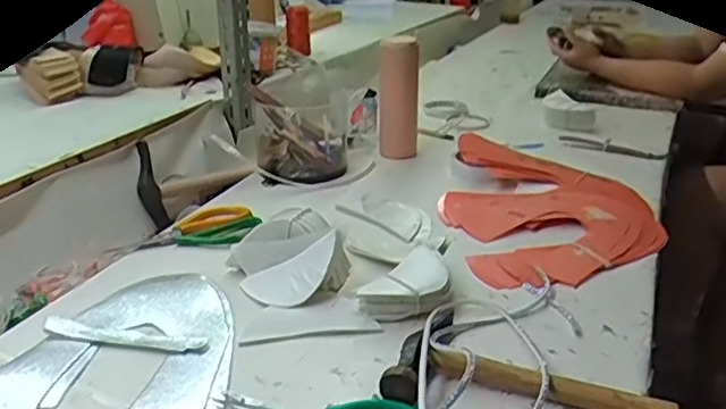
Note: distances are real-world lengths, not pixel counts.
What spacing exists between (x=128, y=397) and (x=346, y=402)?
0.193 m

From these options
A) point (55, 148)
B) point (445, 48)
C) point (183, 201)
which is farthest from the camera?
point (445, 48)

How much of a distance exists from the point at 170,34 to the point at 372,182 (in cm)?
60.2

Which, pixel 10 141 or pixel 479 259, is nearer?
pixel 479 259

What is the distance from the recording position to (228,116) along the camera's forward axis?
1137 millimetres

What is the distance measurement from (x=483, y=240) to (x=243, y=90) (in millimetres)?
472

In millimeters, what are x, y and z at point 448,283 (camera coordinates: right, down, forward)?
(92, 84, 736)

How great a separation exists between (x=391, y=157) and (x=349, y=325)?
509 mm

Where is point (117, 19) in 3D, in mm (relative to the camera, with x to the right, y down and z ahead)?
(-477, -358, 1334)

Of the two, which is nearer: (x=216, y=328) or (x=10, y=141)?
(x=216, y=328)

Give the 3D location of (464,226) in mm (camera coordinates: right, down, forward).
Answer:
(133, 29, 902)

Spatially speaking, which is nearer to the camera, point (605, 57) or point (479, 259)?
point (479, 259)

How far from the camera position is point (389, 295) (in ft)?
2.332

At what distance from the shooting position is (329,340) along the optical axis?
26.86 inches

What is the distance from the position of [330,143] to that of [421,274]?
38.6cm

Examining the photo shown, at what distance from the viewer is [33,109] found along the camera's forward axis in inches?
42.77

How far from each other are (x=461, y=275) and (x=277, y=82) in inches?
27.00

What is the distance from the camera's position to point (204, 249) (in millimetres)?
818

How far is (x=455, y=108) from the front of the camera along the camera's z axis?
1.400 metres

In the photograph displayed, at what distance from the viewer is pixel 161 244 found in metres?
0.866

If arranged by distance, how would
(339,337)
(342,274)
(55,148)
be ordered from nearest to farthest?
(339,337) < (342,274) < (55,148)

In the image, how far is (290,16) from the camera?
1381 mm

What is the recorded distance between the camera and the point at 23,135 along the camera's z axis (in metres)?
0.959
